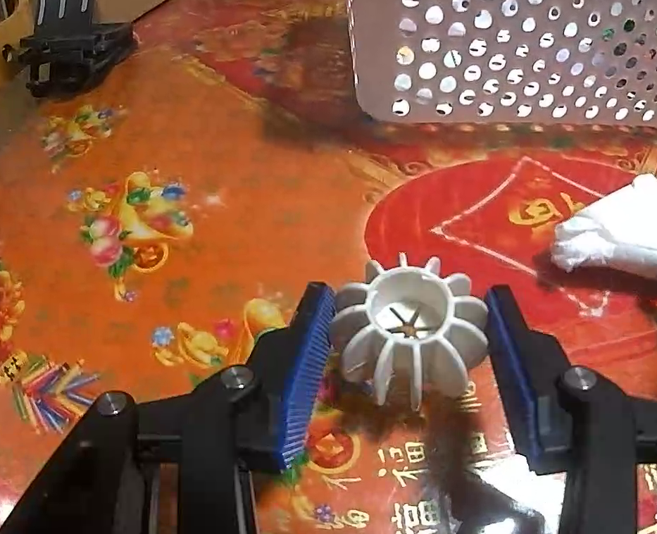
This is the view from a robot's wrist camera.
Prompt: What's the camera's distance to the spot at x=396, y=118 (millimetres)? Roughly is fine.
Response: It's about 215 mm away.

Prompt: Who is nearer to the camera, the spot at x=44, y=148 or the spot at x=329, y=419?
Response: Going with the spot at x=329, y=419.

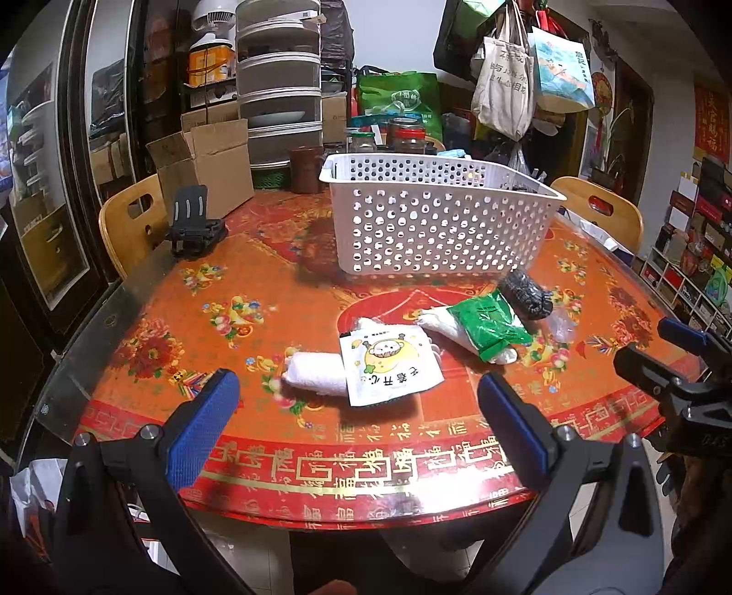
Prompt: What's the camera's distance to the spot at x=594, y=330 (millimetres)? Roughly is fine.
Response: It's about 255 mm away.

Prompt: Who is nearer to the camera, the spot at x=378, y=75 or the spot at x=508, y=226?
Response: Going with the spot at x=508, y=226.

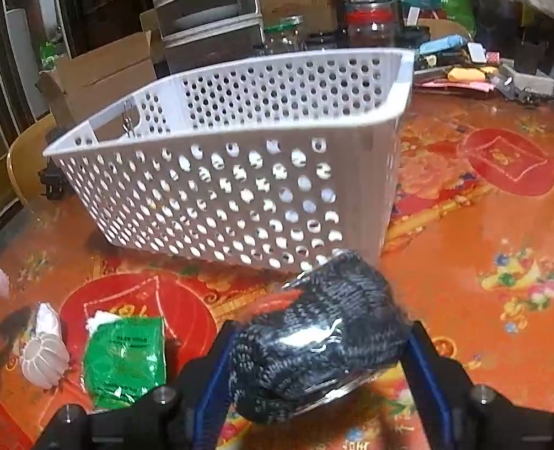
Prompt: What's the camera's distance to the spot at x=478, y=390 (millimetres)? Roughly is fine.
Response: It's about 65 mm away.

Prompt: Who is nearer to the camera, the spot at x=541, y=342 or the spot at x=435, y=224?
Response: Going with the spot at x=541, y=342.

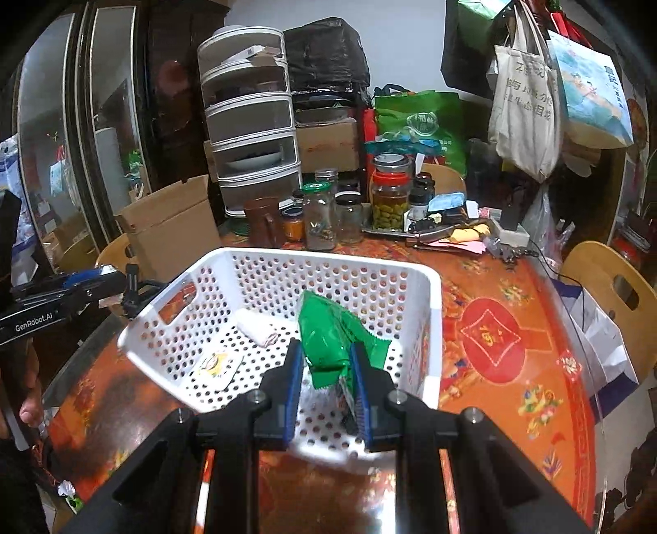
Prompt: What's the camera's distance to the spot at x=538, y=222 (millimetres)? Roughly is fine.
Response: It's about 551 mm away.

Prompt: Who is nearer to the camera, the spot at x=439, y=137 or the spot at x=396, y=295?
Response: Going with the spot at x=396, y=295.

